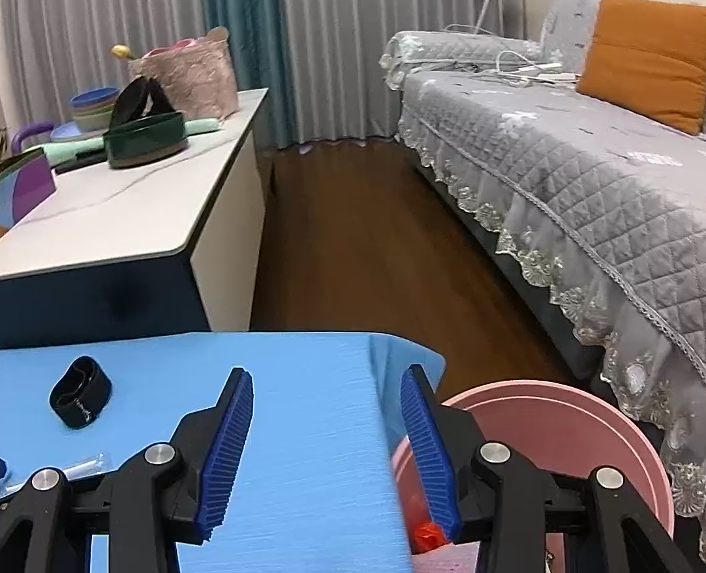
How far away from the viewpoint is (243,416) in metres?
0.106

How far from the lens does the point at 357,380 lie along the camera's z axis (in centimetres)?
31.1

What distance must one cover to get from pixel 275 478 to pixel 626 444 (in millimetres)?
302

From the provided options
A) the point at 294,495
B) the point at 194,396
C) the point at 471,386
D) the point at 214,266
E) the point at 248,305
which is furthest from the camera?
the point at 471,386

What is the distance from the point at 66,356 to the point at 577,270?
68.4 cm

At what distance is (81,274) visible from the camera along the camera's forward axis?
0.293 metres

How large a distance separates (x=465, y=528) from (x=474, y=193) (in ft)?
3.135

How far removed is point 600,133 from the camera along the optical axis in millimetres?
590

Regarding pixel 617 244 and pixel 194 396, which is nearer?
pixel 194 396

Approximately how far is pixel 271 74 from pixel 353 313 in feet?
4.856

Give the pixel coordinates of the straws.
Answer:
(87,466)

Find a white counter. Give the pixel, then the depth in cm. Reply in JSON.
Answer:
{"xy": [96, 218], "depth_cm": 36.7}

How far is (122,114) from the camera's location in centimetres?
60.5

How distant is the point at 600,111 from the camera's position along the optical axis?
2.630 ft

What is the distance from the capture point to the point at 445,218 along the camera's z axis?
124.5 centimetres

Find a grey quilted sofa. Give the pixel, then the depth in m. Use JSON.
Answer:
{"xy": [651, 218], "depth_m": 0.392}

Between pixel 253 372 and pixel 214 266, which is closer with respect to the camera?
pixel 253 372

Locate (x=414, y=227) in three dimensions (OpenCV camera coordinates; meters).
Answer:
(0.189, -0.178, 1.207)

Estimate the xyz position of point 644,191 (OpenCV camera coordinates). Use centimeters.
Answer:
(37.4, -11.7, 40.1)

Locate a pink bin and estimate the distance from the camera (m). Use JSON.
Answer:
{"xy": [586, 426], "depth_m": 0.316}

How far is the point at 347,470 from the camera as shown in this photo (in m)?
0.243
